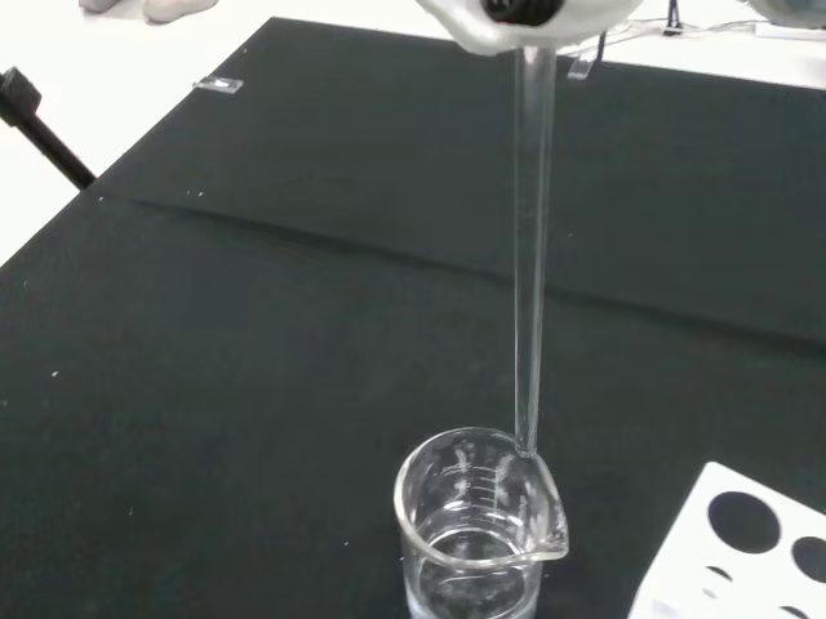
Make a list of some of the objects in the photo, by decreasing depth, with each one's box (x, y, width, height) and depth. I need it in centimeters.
1. clear glass beaker: [394, 428, 174, 191]; 39.7 cm
2. white rack with holes: [629, 463, 197, 156]; 35.0 cm

